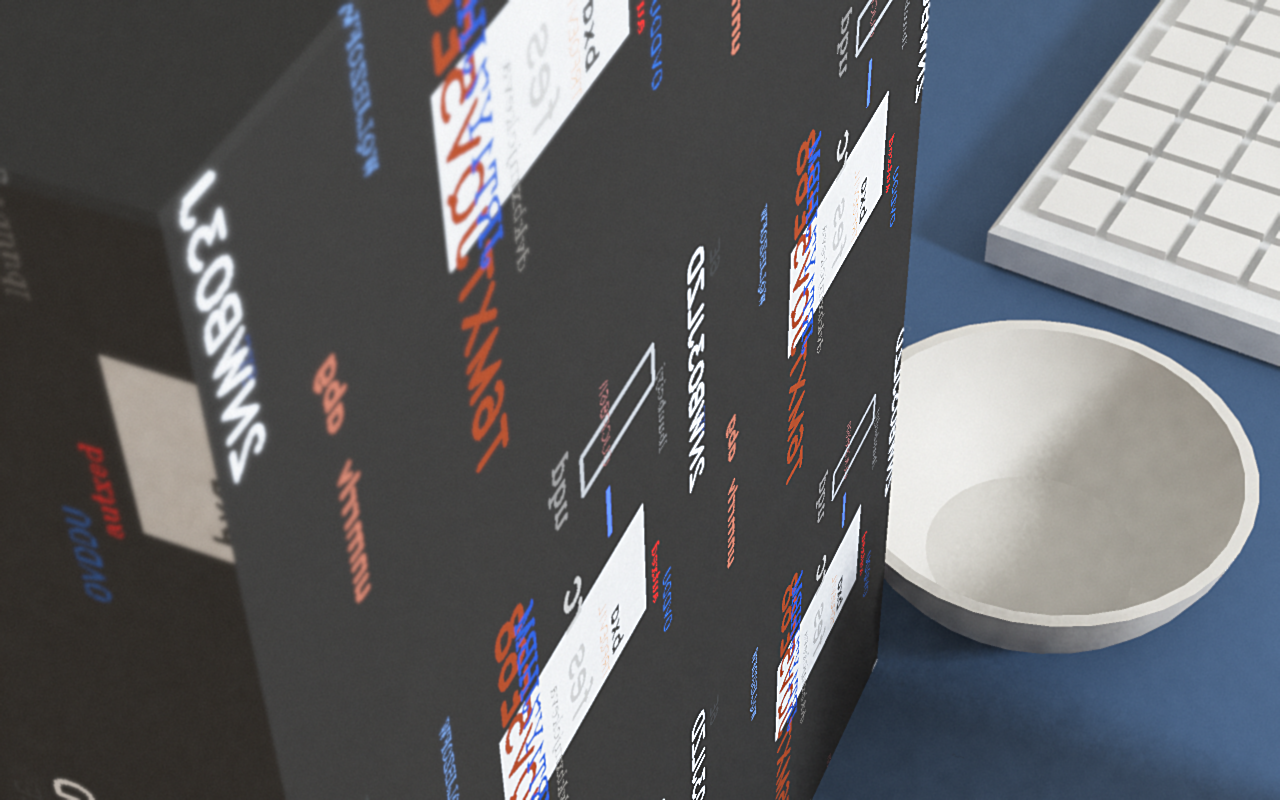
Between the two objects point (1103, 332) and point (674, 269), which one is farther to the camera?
point (1103, 332)

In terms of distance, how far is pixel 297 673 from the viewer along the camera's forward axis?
227 millimetres

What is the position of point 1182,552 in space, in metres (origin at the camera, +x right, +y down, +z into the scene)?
(0.122, 0.034, 0.524)

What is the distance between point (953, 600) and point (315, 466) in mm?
288

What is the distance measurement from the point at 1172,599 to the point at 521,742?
226 millimetres

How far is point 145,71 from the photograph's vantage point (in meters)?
0.194

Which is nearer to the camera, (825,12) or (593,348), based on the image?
(593,348)

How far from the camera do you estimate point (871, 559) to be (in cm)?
48.0

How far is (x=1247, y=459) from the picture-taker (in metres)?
0.514

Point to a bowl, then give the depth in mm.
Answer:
(1060, 486), 550 mm

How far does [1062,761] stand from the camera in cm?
49.8

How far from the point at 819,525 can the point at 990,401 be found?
0.138 metres

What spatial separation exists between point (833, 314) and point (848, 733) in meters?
0.143

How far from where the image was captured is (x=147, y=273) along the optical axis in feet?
0.607

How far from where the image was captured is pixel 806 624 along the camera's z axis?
43.9cm

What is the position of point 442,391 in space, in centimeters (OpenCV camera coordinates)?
(-2.1, -0.1, 24.2)

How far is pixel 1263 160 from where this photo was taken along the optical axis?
0.614 m
